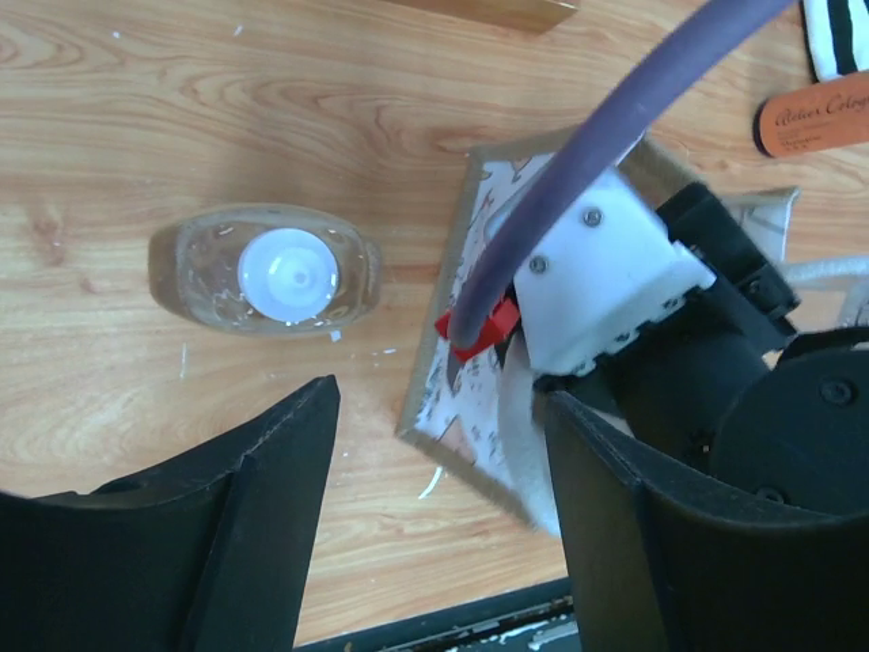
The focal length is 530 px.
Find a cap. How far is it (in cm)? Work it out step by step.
Pixel: (288, 268)
Edges: (253, 239), (323, 309)
Apparent size = sqrt((323 - 253)^2 + (309 - 239)^2) = 99 px
Physical size: about 3.1 cm
Depth = focal length * physical size / apparent size = 530 * 3.1 / 99 = 16.6 cm
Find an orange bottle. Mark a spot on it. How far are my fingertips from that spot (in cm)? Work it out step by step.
Where the fingertips would meet: at (440, 397), depth: about 14.9 cm
Orange bottle: at (822, 116), depth: about 43.5 cm
Ahead = object depth - fingertip depth = 43.5 - 14.9 = 28.6 cm
Right of the fingertips: about 31.6 cm
Down from the fingertips: about -19.7 cm
Straight-line distance = sqrt(ahead^2 + right^2 + down^2) = sqrt(28.6^2 + 31.6^2 + (-19.7)^2) = 47.0 cm
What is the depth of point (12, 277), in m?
0.284
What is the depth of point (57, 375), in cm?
29.8
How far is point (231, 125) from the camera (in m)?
0.317
